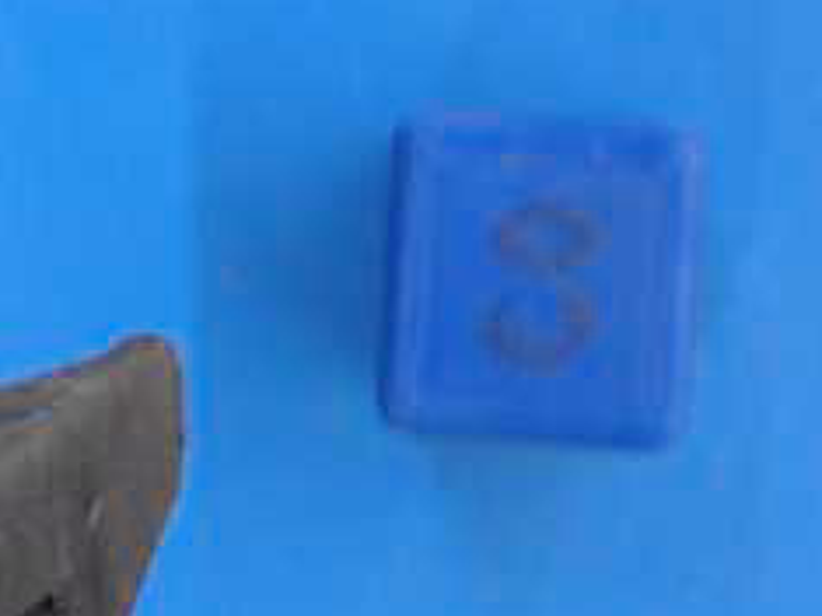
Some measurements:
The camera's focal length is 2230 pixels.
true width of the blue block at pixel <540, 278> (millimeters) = 37
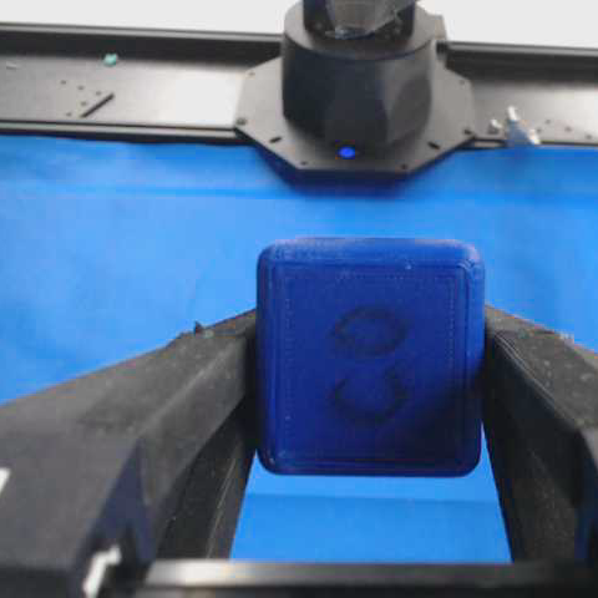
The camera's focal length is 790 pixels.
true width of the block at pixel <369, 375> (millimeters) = 39
